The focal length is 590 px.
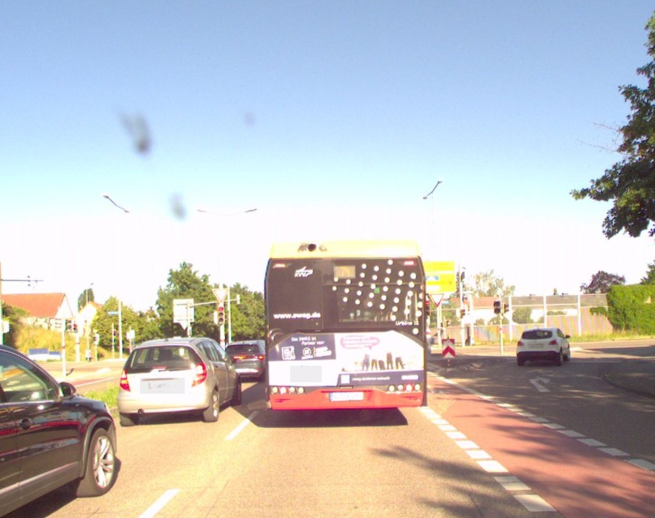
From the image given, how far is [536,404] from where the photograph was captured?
472 inches

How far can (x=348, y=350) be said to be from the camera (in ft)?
31.3

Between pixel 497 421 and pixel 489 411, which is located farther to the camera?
pixel 489 411

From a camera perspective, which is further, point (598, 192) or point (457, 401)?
point (598, 192)

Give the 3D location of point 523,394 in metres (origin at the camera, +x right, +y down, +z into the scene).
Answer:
(4.80, 3.27, 13.97)

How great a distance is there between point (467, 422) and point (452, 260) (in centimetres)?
2182

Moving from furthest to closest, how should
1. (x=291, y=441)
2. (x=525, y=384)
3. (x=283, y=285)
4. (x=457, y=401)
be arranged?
(x=525, y=384) → (x=457, y=401) → (x=283, y=285) → (x=291, y=441)

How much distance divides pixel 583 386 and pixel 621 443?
845 centimetres

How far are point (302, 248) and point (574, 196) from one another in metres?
8.15

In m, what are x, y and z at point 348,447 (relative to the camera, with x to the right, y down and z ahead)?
(0.30, 2.54, 7.78)

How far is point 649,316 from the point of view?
62.9 metres

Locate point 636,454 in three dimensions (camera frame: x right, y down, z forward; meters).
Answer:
(3.86, 2.39, 7.01)

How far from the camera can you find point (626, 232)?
1502cm

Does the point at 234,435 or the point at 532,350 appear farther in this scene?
the point at 532,350

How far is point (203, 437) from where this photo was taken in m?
8.95

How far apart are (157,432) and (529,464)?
6.17 meters

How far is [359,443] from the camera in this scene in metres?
7.92

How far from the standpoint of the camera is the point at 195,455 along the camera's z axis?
7465mm

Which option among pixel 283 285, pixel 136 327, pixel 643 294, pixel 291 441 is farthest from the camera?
pixel 136 327

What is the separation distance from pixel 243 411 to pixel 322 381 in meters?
3.46

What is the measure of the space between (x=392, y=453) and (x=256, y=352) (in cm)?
1267

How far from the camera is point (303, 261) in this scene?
9275mm

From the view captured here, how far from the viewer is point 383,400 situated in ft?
29.5
